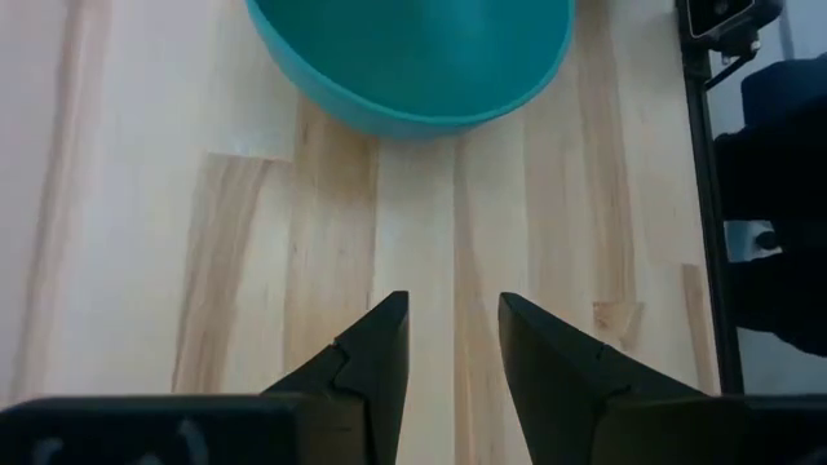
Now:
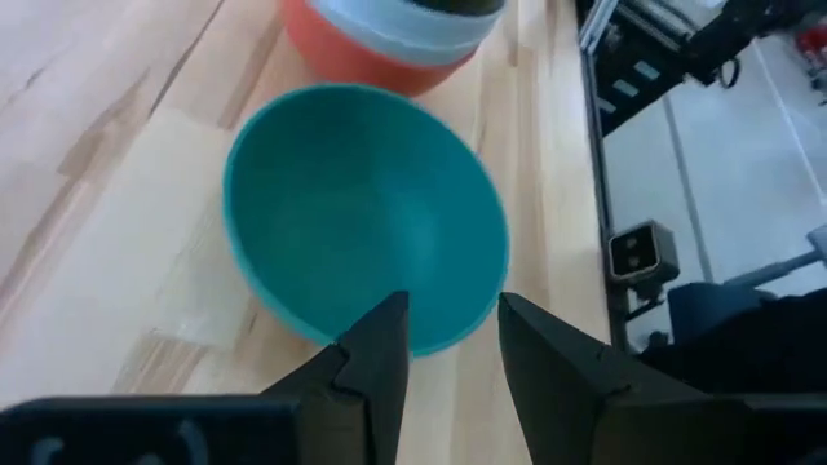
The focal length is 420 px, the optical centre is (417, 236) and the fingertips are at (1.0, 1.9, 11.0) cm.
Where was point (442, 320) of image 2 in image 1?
[493, 92]
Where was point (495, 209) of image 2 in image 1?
out of view
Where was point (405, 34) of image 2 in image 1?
out of view
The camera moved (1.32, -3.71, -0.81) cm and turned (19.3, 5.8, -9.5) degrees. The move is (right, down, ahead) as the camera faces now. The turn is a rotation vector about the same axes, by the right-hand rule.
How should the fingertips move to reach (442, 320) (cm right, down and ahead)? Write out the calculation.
Match in image 1: (493, 92)
Lens distortion: small
Without the rotation = (493, 92) rotated by (-19.3, -5.8, 9.5) degrees = (457, 249)
Parallax in y = 249 - 320 = -71 px
Pixels from centre = 249 - 236 = 13 px
Depth = (focal length × move down - pixels from centre × move ahead) / parallax = (420 × (-3.71) - 13 × (-0.81)) / (-71) = (-1558.2 - (-10.53)) / (-71) = -1547.67 / (-71) = 21.8 cm
Right of the camera = (x - centre x) × depth / focal length = (442 - 417) × 21.8 / 420 = 1.3 cm
Down from the camera = (y - centre y) × depth / focal length = (320 - 236) × 21.8 / 420 = 4.4 cm
Offset = (right, down, depth) - fingertips = (1.3, 4.4, 21.8) - (1.0, 1.9, 11.0) = (0.3, 2.5, 10.8) cm
Between the fingers? no
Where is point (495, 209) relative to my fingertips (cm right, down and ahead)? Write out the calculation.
Match in image 1: out of view, so can't triangulate
Depth ≈ 24.2 cm
Right of the camera = (x - centre x) × depth / focal length = (495 - 417) × 24.2 / 420 = 4.5 cm
Down from the camera = (y - centre y) × depth / focal length = (209 - 236) × 24.2 / 420 = -1.6 cm
Offset = (right, down, depth) - fingertips = (4.5, -1.6, 24.2) - (1.0, 1.9, 11.0) = (3.5, -3.5, 13.2) cm
Between the fingers? no
